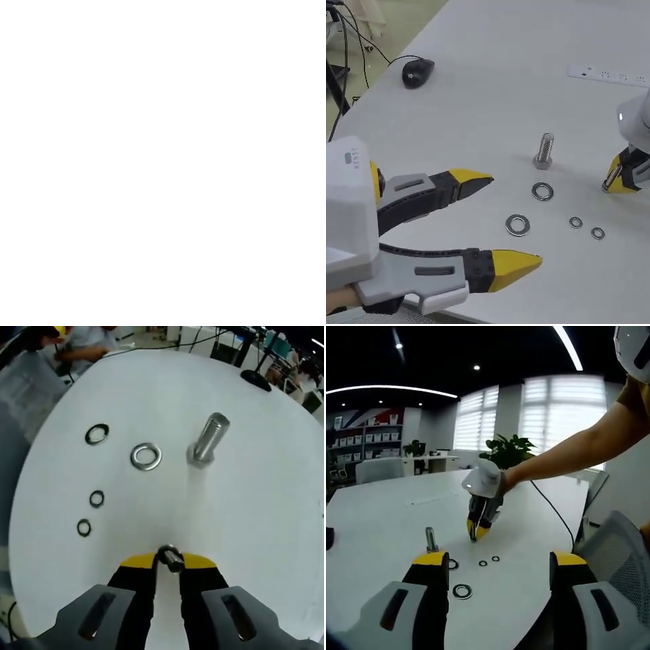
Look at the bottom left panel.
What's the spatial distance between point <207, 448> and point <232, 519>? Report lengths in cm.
8.1 centimeters
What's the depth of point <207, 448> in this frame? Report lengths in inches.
5.2 inches
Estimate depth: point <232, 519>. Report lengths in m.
0.142 meters
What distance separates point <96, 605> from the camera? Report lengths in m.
0.042 meters
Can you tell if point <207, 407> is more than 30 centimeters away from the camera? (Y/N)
N
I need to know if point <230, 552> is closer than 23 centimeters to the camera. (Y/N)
Y
